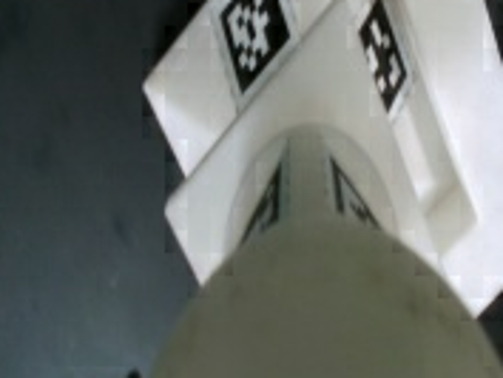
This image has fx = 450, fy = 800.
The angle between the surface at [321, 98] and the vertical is 85°.
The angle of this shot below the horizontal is 67°.
